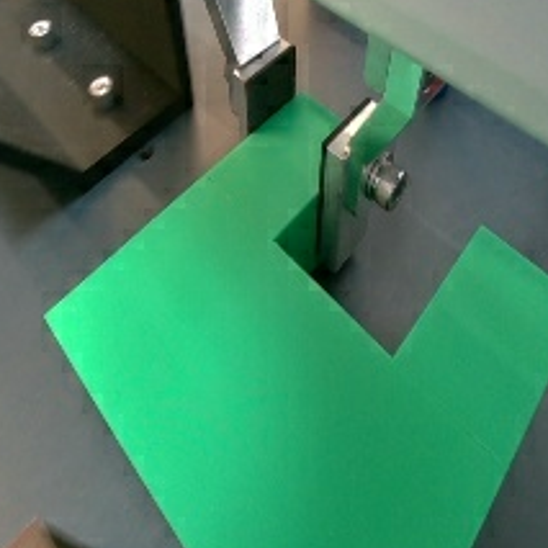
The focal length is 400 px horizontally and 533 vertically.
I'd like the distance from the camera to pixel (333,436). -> Somewhere near 3.7 in.
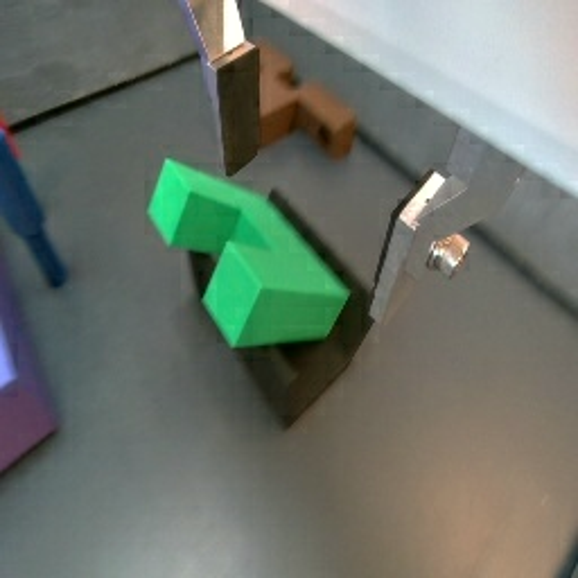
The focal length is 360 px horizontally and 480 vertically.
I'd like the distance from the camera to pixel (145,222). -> Somewhere near 12.9 in.
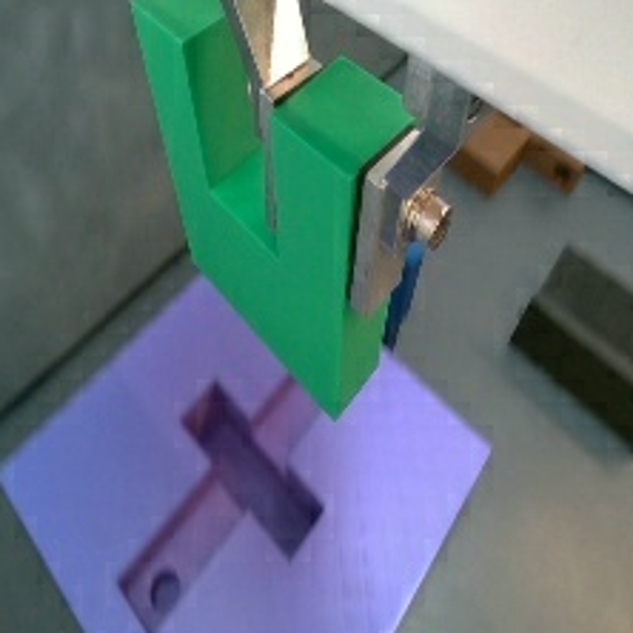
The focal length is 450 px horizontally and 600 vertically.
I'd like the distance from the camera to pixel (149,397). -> Somewhere near 12.0 in.
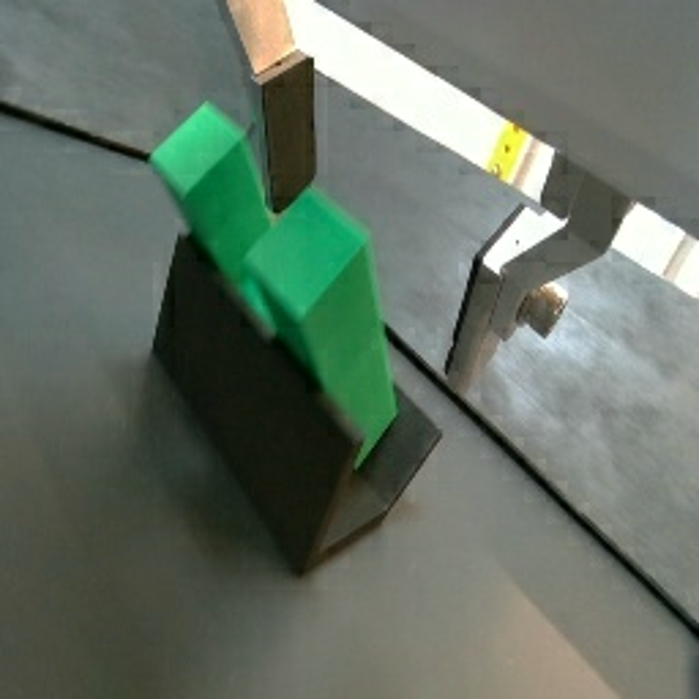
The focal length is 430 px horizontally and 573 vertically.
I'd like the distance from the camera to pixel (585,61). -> Somewhere near 2.3 in.
